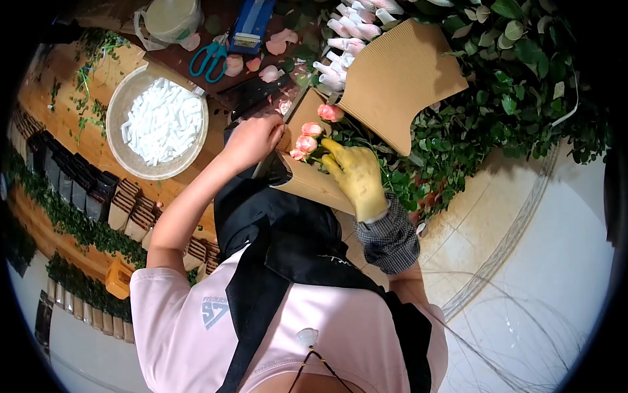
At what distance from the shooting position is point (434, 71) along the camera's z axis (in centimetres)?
29.2

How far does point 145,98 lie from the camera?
0.66 metres

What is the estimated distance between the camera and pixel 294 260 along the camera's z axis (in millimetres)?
225

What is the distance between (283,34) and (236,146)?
0.880ft

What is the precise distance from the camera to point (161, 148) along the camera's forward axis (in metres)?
0.81

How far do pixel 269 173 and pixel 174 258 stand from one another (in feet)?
1.01

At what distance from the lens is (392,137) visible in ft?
1.20

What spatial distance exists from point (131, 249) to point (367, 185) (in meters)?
1.74

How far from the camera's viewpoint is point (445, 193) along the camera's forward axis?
881mm

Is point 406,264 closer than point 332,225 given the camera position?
Yes

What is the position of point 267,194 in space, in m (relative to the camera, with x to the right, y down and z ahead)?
(-0.096, -0.005, 0.417)

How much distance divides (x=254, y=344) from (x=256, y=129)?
0.30 m

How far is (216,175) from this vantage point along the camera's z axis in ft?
0.98

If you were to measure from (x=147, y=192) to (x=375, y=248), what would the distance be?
1519mm

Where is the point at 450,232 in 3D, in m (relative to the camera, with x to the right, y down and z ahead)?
(0.754, 0.202, 0.928)

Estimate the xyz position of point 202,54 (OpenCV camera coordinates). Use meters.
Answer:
(-0.226, -0.289, 0.293)

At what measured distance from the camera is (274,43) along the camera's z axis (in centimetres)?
33.3

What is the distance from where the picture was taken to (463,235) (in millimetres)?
873

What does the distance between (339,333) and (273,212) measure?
25.8 centimetres
